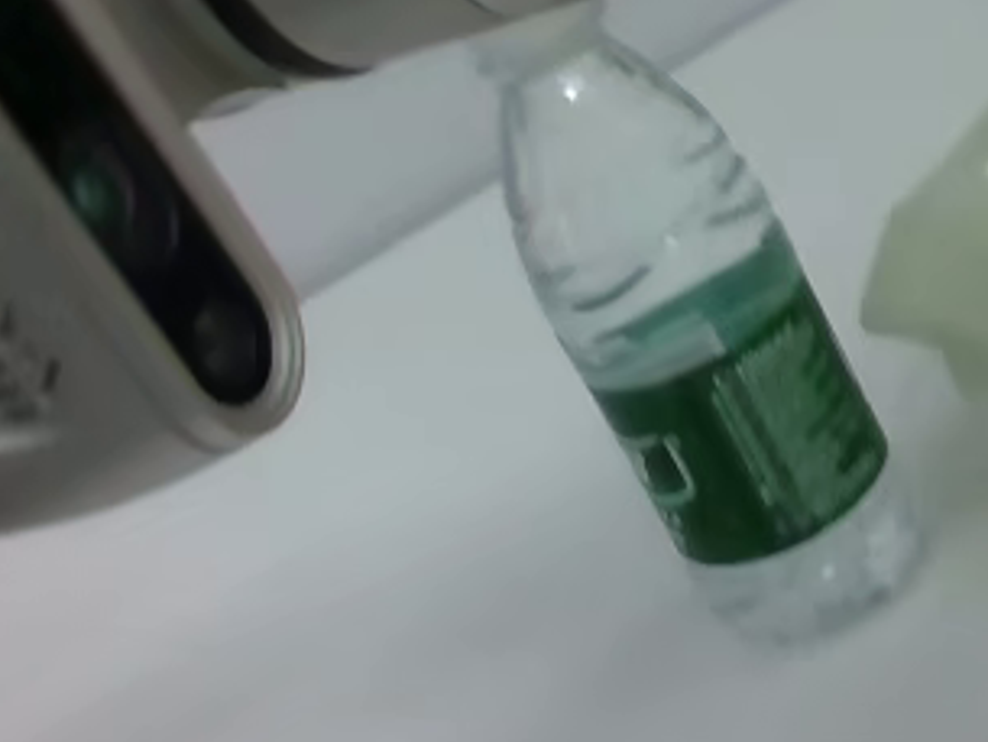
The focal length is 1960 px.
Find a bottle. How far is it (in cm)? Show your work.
Position in the image: (659, 260)
Endpoints: (580, 375), (798, 266)
Apparent size = √((798 - 580)² + (375 - 266)²) = 244 px
Real size ≈ 5.7 cm
Depth = focal length × real size / apparent size = 1960 × 5.7 / 244 = 45.8 cm
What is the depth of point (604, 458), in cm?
61.6
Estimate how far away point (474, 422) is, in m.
0.685
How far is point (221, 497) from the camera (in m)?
0.724
